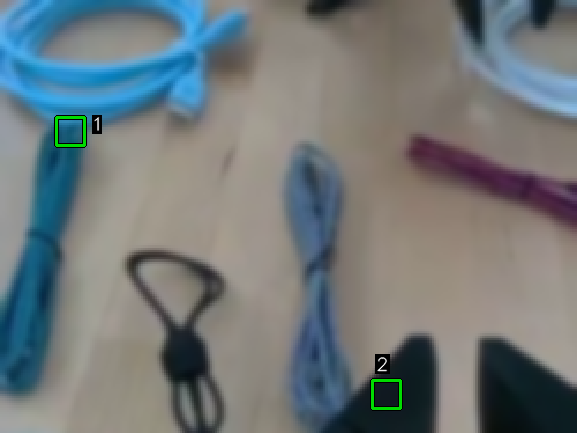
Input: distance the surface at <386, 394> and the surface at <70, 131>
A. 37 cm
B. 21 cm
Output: A.
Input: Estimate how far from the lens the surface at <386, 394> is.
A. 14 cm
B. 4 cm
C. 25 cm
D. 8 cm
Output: D.
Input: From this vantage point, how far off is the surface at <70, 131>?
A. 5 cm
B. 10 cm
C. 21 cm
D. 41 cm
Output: D.
